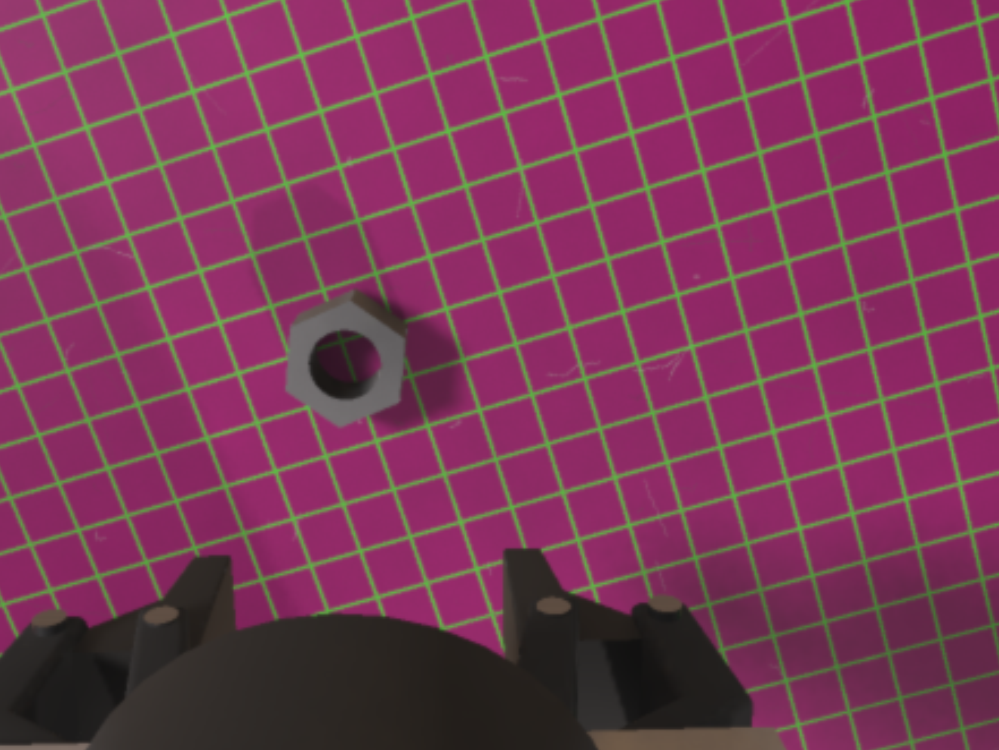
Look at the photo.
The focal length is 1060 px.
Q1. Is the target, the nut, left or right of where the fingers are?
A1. Left

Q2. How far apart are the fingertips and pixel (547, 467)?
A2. 95 mm

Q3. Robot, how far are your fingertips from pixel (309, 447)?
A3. 90 mm

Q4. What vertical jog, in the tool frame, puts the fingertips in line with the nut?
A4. 10 mm up

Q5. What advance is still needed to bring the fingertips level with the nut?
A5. 79 mm

